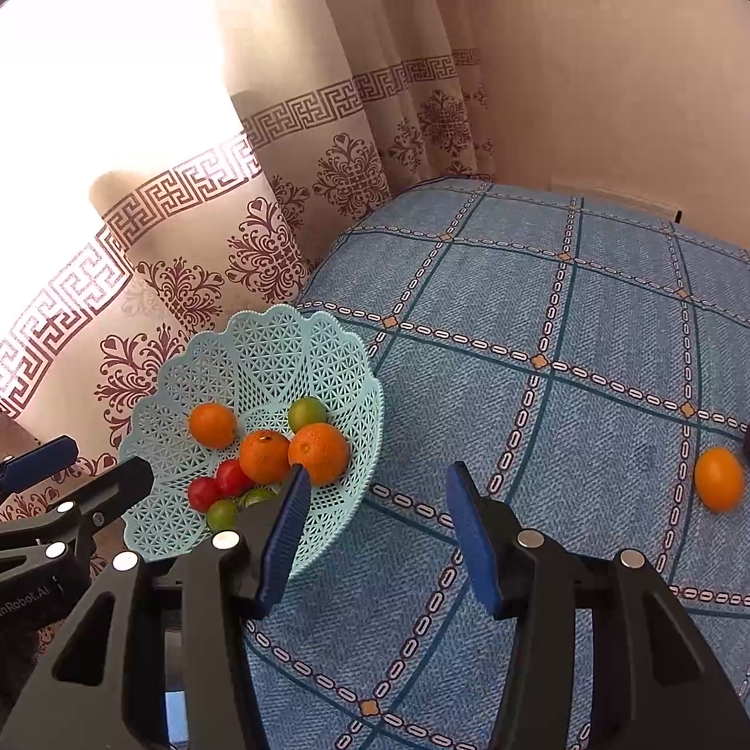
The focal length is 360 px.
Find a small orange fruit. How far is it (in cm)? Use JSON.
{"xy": [318, 446], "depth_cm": 20.8}
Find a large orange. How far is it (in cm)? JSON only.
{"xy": [213, 423], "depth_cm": 25.0}
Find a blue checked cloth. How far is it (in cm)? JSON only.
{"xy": [572, 347], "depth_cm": 23.9}
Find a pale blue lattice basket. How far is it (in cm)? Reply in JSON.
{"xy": [273, 357], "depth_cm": 28.3}
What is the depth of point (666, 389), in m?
0.201
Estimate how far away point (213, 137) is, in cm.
23.8
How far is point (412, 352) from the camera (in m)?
0.276
